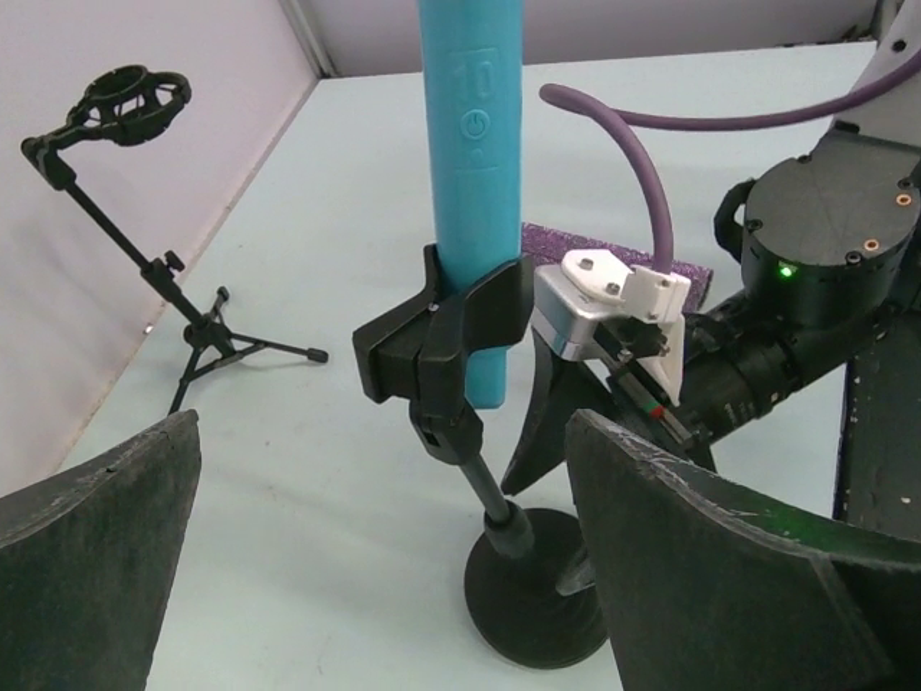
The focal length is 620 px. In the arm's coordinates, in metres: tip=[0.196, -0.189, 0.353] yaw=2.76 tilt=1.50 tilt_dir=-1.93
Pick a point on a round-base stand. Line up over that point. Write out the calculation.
Round-base stand: pixel (538, 625)
Where the gripper would land: (565, 658)
Error right in the picture ≈ -0.014 m
Error up in the picture ≈ 0.021 m
Picture right, in the arm's axes = (cos(yaw), sin(yaw)) = (cos(2.76), sin(2.76)) = (-0.928, 0.372)
Picture up, in the arm's axes = (-sin(yaw), cos(yaw)) = (-0.372, -0.928)
Move = error right × picture right + error up × picture up = -0.014 × (-0.928, 0.372) + 0.021 × (-0.372, -0.928) = (0.005, -0.025) m
Target = tip + move = (0.196, -0.189) + (0.005, -0.025) = (0.201, -0.214) m
Distance to move = √(0.005² + (-0.025)²) = 0.025 m
Lined up to begin with (within 0.02 m)? 0.025 ≥ 0.02, so no
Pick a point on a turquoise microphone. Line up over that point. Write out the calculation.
Turquoise microphone: pixel (471, 28)
Where the gripper would land: (565, 658)
Error right in the picture ≈ 0.038 m (measured parallel to the ground, though from here the point appears left of the landing spot)
Error up in the picture ≈ 0.119 m
Picture right, in the arm's axes = (cos(yaw), sin(yaw)) = (cos(2.76), sin(2.76)) = (-0.928, 0.372)
Picture up, in the arm's axes = (-sin(yaw), cos(yaw)) = (-0.372, -0.928)
Move = error right × picture right + error up × picture up = 0.038 × (-0.928, 0.372) + 0.119 × (-0.372, -0.928) = (-0.080, -0.096) m
Target = tip + move = (0.196, -0.189) + (-0.080, -0.096) = (0.116, -0.285) m
Distance to move = √((-0.080)² + (-0.096)²) = 0.125 m
Lined up to begin with (within 0.02 m)? 0.125 ≥ 0.02, so no
